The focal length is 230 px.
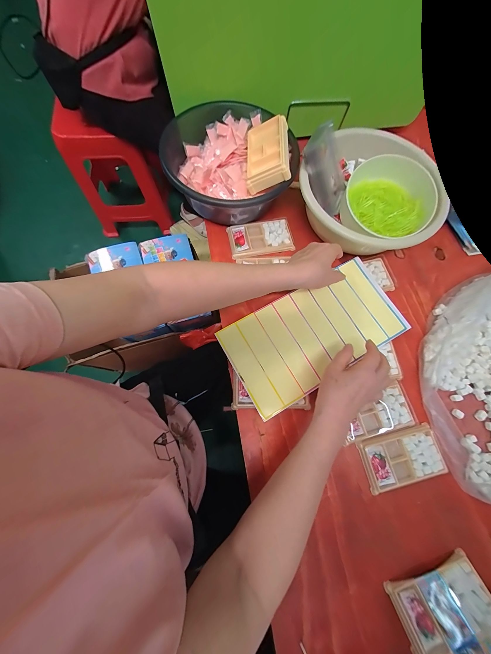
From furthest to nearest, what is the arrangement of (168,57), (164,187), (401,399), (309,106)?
(164,187) > (309,106) > (168,57) > (401,399)

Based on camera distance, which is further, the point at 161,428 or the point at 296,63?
the point at 296,63

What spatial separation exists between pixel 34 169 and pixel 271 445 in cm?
187.4

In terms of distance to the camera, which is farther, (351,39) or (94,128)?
(94,128)

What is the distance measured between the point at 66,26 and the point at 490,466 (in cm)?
136.4

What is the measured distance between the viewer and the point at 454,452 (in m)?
0.372

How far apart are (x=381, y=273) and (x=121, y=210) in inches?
45.13

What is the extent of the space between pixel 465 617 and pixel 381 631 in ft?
0.374

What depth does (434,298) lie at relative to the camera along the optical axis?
0.485 meters

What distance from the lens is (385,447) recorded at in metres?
0.387

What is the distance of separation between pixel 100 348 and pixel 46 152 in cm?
130.9

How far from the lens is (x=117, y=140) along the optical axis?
829 millimetres

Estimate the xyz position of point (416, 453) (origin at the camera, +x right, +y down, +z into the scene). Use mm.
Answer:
(289, 215, 384)

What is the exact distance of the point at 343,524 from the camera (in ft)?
1.192

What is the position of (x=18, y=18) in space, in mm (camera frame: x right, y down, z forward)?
(-1379, -1880, 1382)

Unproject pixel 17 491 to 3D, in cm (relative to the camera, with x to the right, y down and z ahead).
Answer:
(-14.8, 10.7, 14.7)

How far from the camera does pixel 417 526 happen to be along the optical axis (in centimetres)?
35.9

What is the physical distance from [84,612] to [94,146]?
1184mm

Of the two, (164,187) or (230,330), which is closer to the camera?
(230,330)

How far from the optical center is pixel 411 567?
345 mm

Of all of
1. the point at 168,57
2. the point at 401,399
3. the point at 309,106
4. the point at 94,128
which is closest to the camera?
the point at 401,399

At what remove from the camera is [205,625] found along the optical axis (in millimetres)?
208

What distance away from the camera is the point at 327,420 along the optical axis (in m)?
0.301
